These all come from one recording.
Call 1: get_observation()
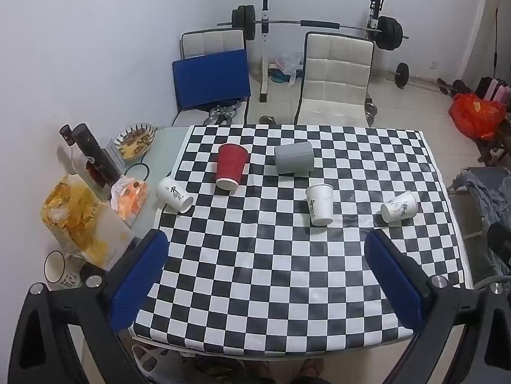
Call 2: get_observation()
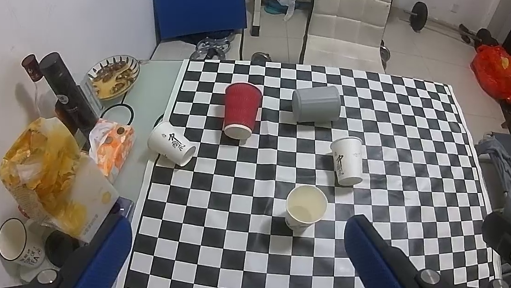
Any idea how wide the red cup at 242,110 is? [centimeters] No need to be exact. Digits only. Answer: 8
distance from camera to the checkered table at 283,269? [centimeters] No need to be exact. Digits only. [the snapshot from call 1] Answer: 54
